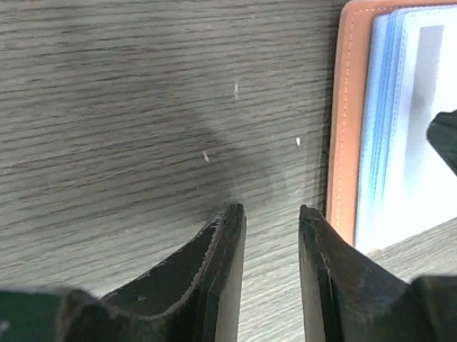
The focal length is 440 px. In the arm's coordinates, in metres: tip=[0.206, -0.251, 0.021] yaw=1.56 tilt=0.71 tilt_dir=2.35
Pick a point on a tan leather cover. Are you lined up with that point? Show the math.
Tan leather cover: at (359, 14)
Spot straight below the gripper: (256, 203)
Error right in the image ≈ 0.036 m
Error up in the image ≈ 0.063 m
Image right, in the arm's axes = (cos(yaw), sin(yaw)) = (cos(1.56), sin(1.56)) = (0.011, 1.000)
Image up, in the arm's axes = (-sin(yaw), cos(yaw)) = (-1.000, 0.011)
Move = error right × image right + error up × image up = 0.036 × (0.011, 1.000) + 0.063 × (-1.000, 0.011) = (-0.063, 0.037) m
New position = tip + move = (0.206, -0.251) + (-0.063, 0.037) = (0.143, -0.214) m
Length of the move = √((-0.063)² + 0.037²) = 0.073 m
Lined up (within 0.02 m)? 0.073 ≥ 0.02, so no
